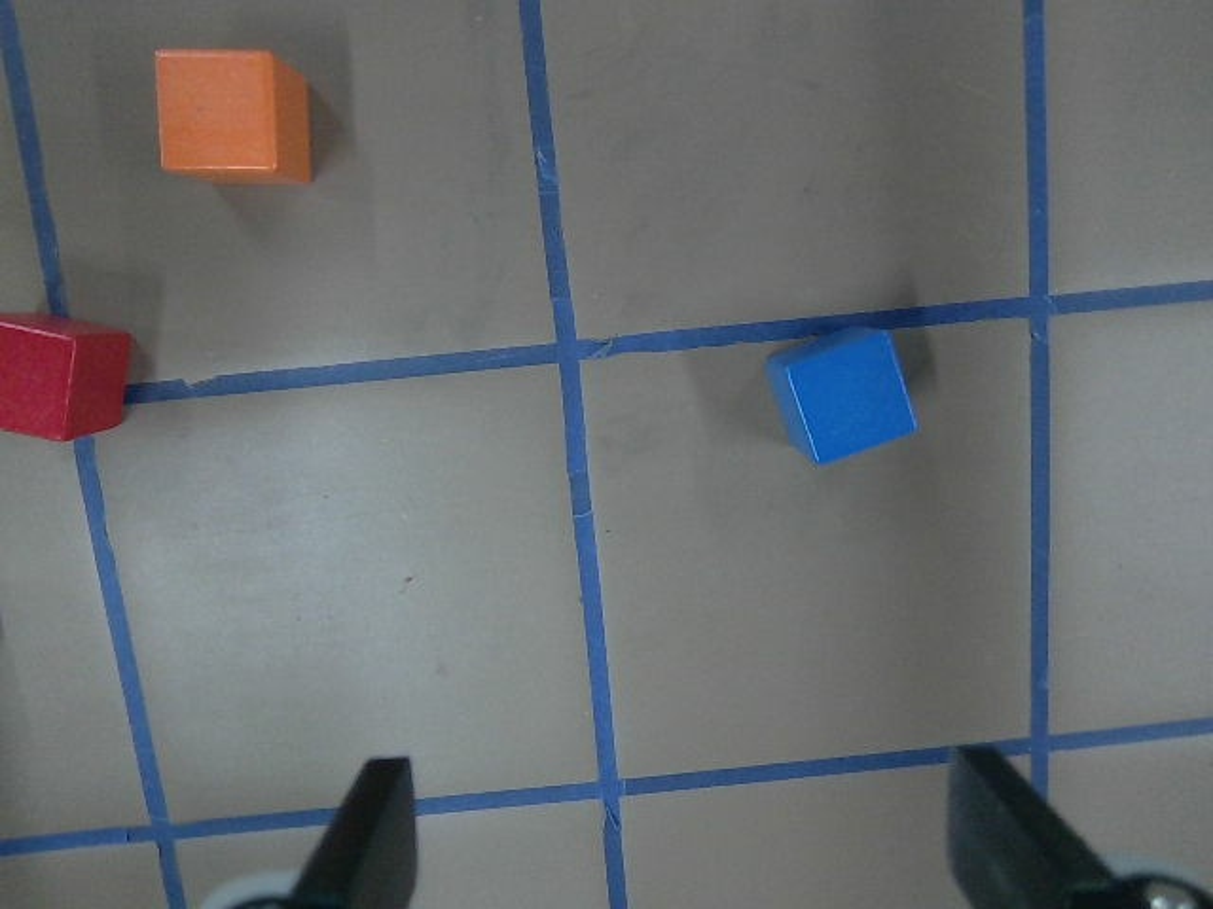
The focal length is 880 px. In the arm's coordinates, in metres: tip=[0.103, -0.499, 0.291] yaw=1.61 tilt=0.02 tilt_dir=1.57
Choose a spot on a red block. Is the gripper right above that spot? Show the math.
Red block: pixel (61, 364)
Where the gripper would land: (622, 503)
Gap right in the picture ~ -0.246 m
Gap up in the picture ~ 0.077 m
Picture right, in the arm's axes = (cos(yaw), sin(yaw)) = (cos(1.61), sin(1.61)) = (-0.039, 0.999)
Picture up, in the arm's axes = (-sin(yaw), cos(yaw)) = (-0.999, -0.039)
Move = gap right * picture right + gap up * picture up = -0.246 * (-0.039, 0.999) + 0.077 * (-0.999, -0.039) = (-0.067, -0.249) m
Target = tip + move = (0.103, -0.499) + (-0.067, -0.249) = (0.036, -0.748) m
Length of the move = sqrt((-0.067)**2 + (-0.249)**2) = 0.258 m
Lined up (within 0.02 m)? 0.258 >= 0.02, so no
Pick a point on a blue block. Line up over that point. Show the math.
Blue block: pixel (840, 383)
Where the gripper would land: (622, 503)
Gap right in the picture ~ 0.097 m
Gap up in the picture ~ 0.061 m
Picture right, in the arm's axes = (cos(yaw), sin(yaw)) = (cos(1.61), sin(1.61)) = (-0.039, 0.999)
Picture up, in the arm's axes = (-sin(yaw), cos(yaw)) = (-0.999, -0.039)
Move = gap right * picture right + gap up * picture up = 0.097 * (-0.039, 0.999) + 0.061 * (-0.999, -0.039) = (-0.065, 0.095) m
Target = tip + move = (0.103, -0.499) + (-0.065, 0.095) = (0.038, -0.404) m
Length of the move = sqrt((-0.065)**2 + 0.095**2) = 0.115 m
Already lined up (within 0.02 m)? 0.115 >= 0.02, so no
